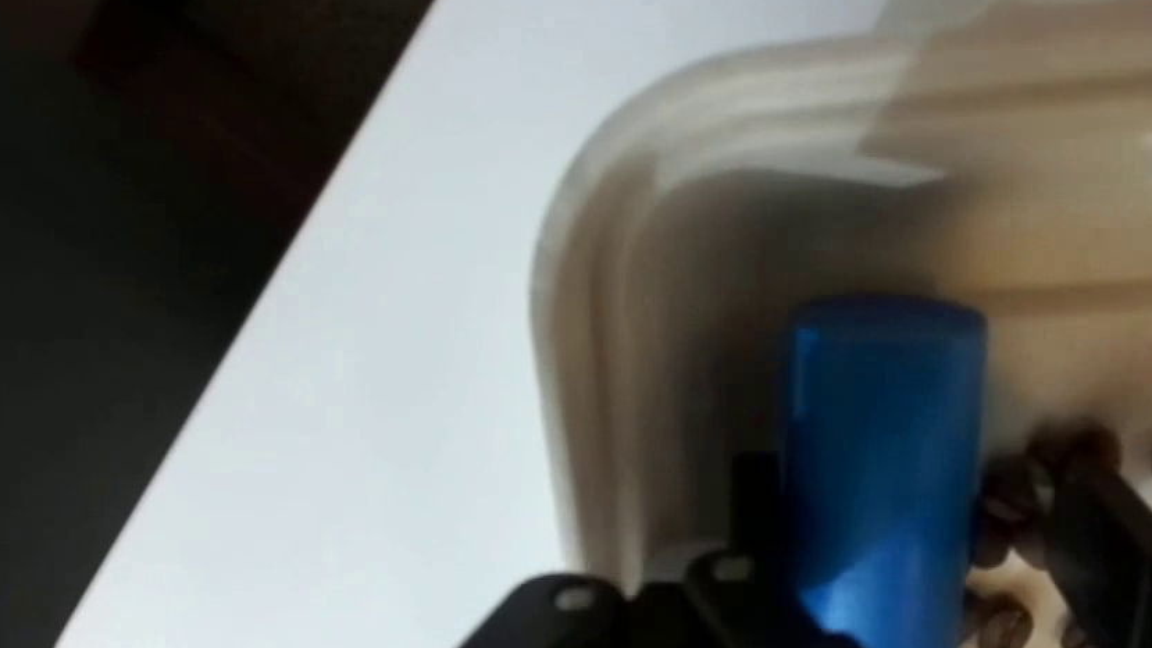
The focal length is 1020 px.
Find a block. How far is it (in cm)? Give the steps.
Position in the image: (884, 445)
Edge pixels: (786, 496), (973, 507)
Size in pixels = √((973 - 786)² + (507 - 496)²) = 187 px
Actual size ≈ 2.8 cm
Depth = focal length × actual size / size in pixels = 1020 × 2.8 / 187 = 15.3 cm
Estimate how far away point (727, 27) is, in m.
0.155
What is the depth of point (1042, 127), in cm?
15.0
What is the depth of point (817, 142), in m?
0.152
